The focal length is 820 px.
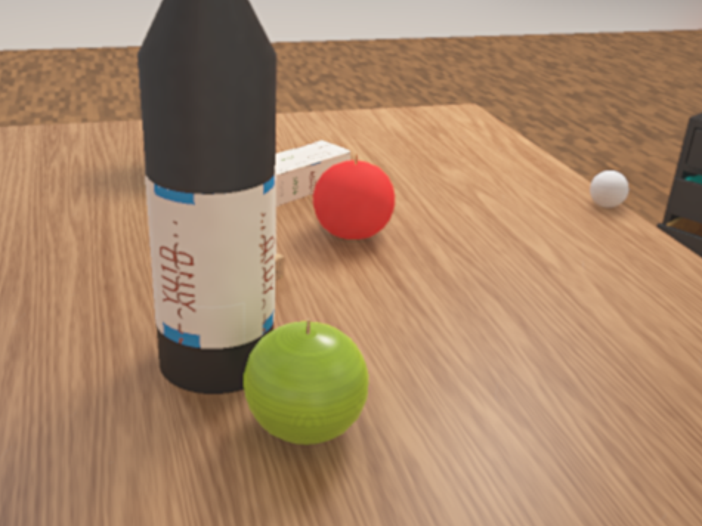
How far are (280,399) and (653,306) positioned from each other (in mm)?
390

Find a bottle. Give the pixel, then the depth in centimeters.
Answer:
(209, 166), 50.3 centimeters

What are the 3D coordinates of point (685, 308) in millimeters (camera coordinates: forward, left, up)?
(735, -290, -40)

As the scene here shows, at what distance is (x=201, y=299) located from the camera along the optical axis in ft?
1.79

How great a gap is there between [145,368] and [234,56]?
0.25 metres

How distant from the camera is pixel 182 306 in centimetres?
55.1

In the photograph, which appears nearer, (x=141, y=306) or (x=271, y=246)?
(x=271, y=246)

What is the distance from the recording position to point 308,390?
0.50m

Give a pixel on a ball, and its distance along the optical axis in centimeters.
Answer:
[609,189], 90.6 centimeters

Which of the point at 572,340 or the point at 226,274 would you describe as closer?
the point at 226,274

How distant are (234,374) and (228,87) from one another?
207 mm

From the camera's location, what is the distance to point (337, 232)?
31.50 inches

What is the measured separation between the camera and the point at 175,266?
539 mm

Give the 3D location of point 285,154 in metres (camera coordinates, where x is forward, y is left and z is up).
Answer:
(0.926, 0.075, 0.123)

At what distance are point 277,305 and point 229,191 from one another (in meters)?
0.20

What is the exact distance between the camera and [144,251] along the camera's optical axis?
77.6cm

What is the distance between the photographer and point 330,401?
50.1 cm

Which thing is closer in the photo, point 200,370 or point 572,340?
point 200,370

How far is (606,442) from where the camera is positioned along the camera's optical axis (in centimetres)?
56.1
